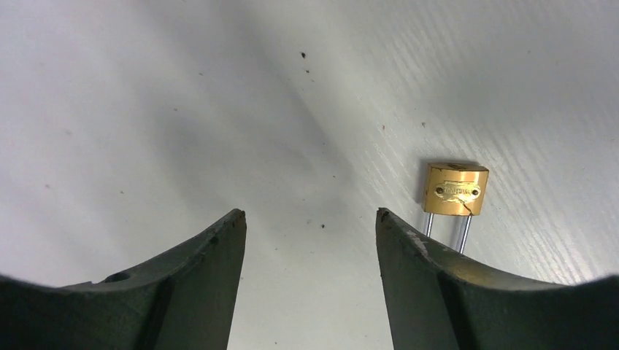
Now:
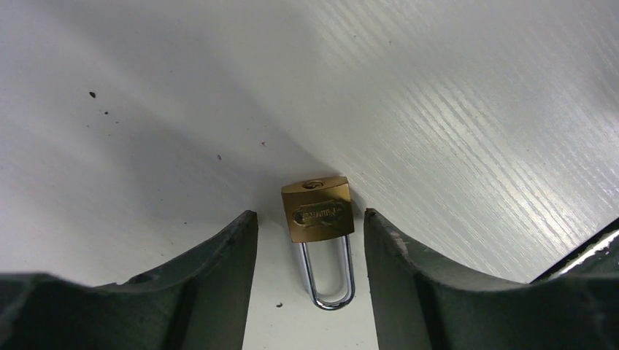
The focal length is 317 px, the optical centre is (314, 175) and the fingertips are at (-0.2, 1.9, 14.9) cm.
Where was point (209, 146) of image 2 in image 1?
[378, 117]
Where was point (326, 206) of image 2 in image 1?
[465, 186]
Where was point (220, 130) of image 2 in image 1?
[391, 105]
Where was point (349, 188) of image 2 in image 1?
[488, 175]
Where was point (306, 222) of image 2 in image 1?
[445, 195]
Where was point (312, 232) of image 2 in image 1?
[446, 205]
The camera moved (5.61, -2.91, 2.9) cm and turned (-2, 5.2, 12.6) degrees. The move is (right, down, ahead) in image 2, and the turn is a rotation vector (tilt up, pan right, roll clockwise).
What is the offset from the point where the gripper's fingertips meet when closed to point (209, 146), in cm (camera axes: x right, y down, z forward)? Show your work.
Same point in image 1: (378, 117)
Lens distortion: small
With the camera's turn undone = (378, 117) rotated by (2, -5.2, -12.6) degrees = (334, 97)
Parallax in x = 334 - 209 = 125 px
Pixels from centre = 334 - 314 = 20 px
Depth = (focal length * move right - pixels from centre * move ahead) / parallax = (317 * 5.61 - 20 * 2.9) / 125 = (1778.37 - 58) / 125 = 1720.37 / 125 = 13.8 cm
Right of the camera = (x - centre x) * depth / focal length = (209 - 314) * 13.8 / 317 = -4.6 cm
Down from the camera = (y - centre y) * depth / focal length = (146 - 175) * 13.8 / 317 = -1.3 cm
From the fingertips = (right, down, depth) - fingertips = (-4.6, -1.3, 13.8) - (-0.2, 1.9, 14.9) = (-4.4, -3.2, -1.1) cm
If I closed now, would that point be between the fingertips? no
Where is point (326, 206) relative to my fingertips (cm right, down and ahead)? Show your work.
Same point in image 1: (465, 186)
Lens distortion: small
With the camera's turn undone = (465, 186) rotated by (2, -5.2, -12.6) degrees = (429, 146)
Parallax in x = 429 - 326 = 103 px
Pixels from centre = 429 - 314 = 115 px
Depth = (focal length * move right - pixels from centre * move ahead) / parallax = (317 * 5.61 - 115 * 2.9) / 103 = (1778.37 - 333.5) / 103 = 1444.87 / 103 = 14.0 cm
Right of the camera = (x - centre x) * depth / focal length = (326 - 314) * 14.0 / 317 = 0.5 cm
Down from the camera = (y - centre y) * depth / focal length = (206 - 175) * 14.0 / 317 = 1.4 cm
From the fingertips = (right, down, depth) - fingertips = (0.5, 1.4, 14.0) - (-0.2, 1.9, 14.9) = (0.7, -0.5, -0.9) cm
If I closed now, would that point be between the fingertips? yes
